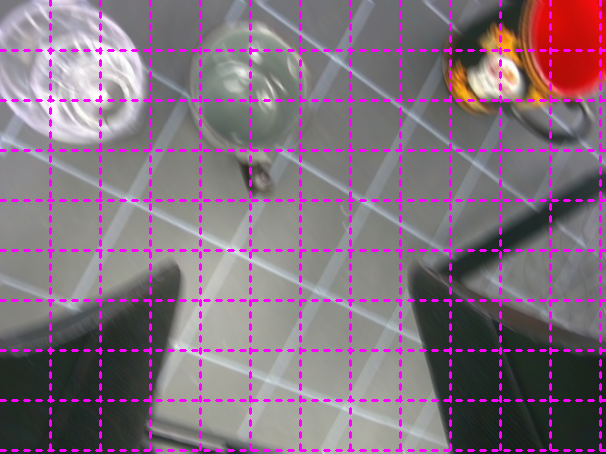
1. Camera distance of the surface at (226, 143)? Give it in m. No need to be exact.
Approximately 0.27 metres.
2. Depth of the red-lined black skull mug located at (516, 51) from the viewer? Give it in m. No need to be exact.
0.32 metres or so.
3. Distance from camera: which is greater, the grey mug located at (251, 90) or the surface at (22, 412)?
Looks like the grey mug located at (251, 90).
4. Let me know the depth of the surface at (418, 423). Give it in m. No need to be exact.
Around 0.47 metres.
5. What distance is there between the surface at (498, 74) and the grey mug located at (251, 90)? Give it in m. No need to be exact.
I get 0.23 metres.
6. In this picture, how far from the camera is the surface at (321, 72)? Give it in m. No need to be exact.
Looks like 0.37 metres.
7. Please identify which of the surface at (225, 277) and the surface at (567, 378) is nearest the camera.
The closer one is the surface at (567, 378).
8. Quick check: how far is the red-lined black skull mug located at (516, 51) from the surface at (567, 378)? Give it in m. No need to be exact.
I get 0.34 metres.
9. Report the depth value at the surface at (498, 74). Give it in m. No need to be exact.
Somewhere near 0.34 metres.
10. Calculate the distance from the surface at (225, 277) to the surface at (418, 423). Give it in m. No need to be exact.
0.31 metres
